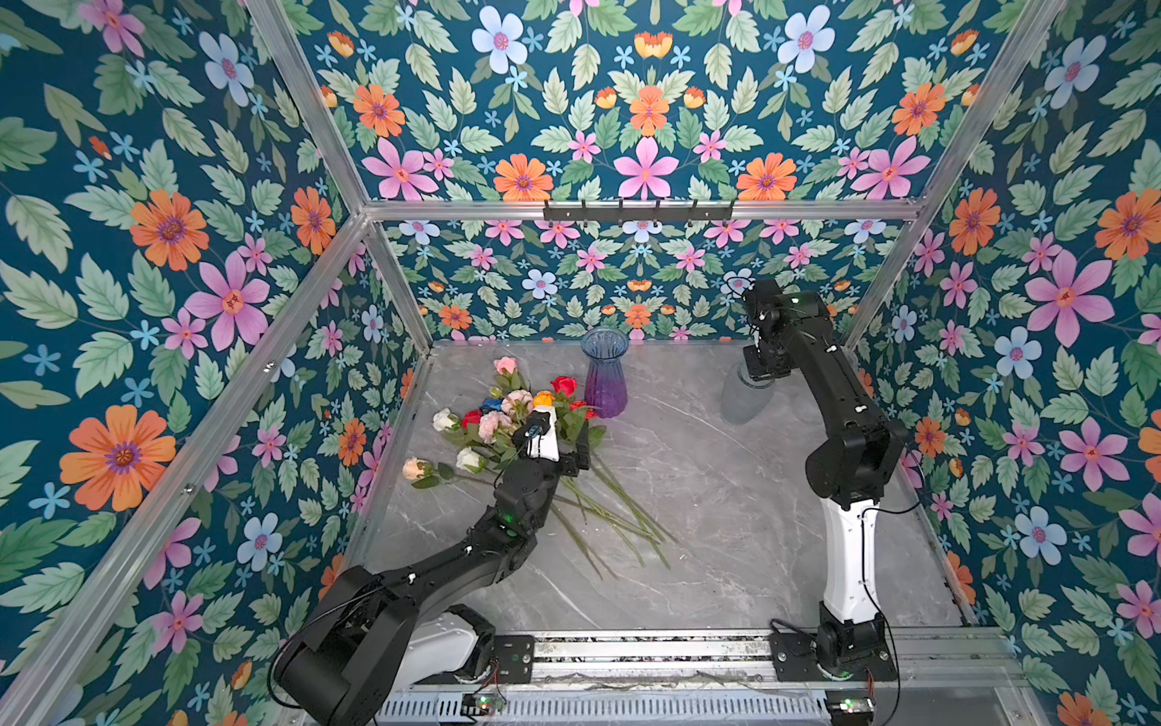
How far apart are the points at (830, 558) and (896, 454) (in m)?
0.191
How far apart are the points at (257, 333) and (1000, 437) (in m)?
1.268
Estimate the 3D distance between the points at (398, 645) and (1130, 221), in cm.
101.6
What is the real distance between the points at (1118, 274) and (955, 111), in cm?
42.3
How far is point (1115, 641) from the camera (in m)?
0.605
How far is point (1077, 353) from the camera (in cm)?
65.9
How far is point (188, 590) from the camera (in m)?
0.591
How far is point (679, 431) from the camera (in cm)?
104.6
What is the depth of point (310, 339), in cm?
82.3
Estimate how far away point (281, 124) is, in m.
0.747
